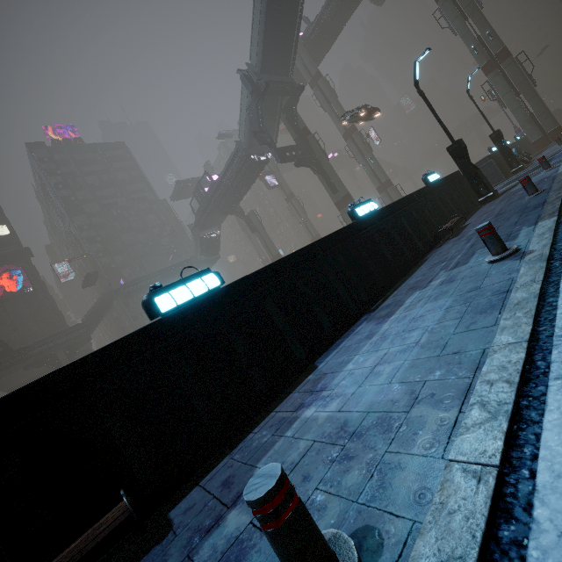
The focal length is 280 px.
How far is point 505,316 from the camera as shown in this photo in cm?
277

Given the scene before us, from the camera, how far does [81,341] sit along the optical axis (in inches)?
1593

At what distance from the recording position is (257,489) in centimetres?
139

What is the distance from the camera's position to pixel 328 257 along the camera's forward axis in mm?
6316

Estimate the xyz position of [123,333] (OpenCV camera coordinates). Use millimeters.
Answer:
(-29747, 9860, 53031)

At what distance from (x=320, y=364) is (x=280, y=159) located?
27.1m

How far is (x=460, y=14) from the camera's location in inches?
1095

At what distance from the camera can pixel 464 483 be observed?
4.83 feet

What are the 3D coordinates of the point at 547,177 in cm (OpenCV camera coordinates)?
(890, -345, 938)

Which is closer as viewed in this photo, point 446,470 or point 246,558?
point 446,470

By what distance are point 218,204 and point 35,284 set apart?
3438cm

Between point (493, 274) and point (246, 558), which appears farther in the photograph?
point (493, 274)

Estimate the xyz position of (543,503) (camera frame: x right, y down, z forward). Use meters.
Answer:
(1.16, 0.98, 1.24)

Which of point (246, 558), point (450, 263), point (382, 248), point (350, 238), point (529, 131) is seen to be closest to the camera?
point (246, 558)

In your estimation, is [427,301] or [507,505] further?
[427,301]

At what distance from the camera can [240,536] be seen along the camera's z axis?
209 cm

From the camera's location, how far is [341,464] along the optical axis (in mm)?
2176

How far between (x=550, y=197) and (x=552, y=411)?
720 cm

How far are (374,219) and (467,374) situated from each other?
6.51 meters

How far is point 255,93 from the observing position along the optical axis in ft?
88.9

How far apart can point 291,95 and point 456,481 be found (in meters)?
35.8

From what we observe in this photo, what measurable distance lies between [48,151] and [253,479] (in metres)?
72.9

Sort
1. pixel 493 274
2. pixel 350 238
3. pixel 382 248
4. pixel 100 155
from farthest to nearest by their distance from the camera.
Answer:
pixel 100 155 > pixel 382 248 > pixel 350 238 > pixel 493 274
